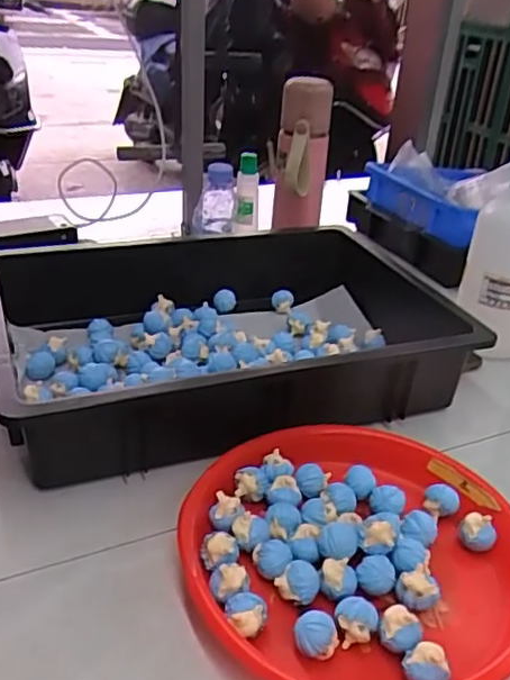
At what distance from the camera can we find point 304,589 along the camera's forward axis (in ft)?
1.428

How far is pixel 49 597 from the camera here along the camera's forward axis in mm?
445

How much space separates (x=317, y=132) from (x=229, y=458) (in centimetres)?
46.9

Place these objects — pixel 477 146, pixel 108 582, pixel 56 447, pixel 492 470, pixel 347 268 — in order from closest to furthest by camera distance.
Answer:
pixel 108 582
pixel 56 447
pixel 492 470
pixel 347 268
pixel 477 146

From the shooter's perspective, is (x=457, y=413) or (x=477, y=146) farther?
(x=477, y=146)

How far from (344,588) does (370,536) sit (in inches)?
1.63

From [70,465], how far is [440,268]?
637 millimetres

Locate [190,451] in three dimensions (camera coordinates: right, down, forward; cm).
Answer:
(-5.6, 9.7, 56.3)

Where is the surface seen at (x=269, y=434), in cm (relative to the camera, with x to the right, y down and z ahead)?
(1.2, 8.1, 55.7)

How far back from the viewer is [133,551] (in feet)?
1.579

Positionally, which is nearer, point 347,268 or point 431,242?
point 347,268

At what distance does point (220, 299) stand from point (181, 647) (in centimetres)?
44.7

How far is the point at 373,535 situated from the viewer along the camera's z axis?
1.503ft

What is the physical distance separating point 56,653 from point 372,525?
22.5 cm

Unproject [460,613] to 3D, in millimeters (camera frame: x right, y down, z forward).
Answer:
(145, 193, 456)

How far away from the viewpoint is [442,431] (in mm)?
651

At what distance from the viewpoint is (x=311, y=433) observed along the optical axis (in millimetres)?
567

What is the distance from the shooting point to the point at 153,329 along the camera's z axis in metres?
0.681

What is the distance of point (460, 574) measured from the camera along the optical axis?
485 millimetres

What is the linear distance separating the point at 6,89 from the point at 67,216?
1.666 meters

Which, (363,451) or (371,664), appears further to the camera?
(363,451)

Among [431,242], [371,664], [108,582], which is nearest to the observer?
[371,664]

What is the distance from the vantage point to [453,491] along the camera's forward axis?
0.522 meters
